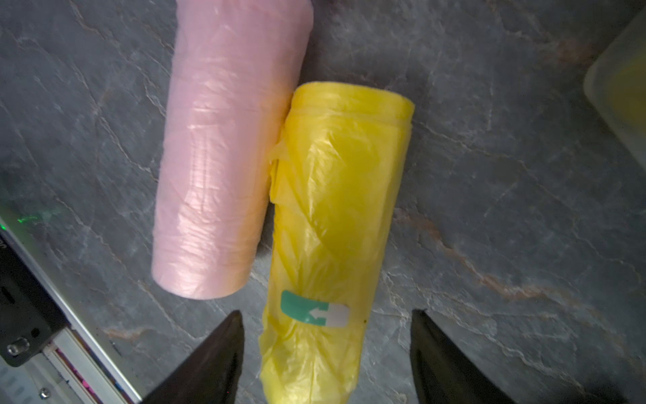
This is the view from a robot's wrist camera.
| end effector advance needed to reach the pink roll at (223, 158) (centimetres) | 2.5 |
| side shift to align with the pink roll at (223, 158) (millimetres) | left: 41 |
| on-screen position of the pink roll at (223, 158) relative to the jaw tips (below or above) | above |
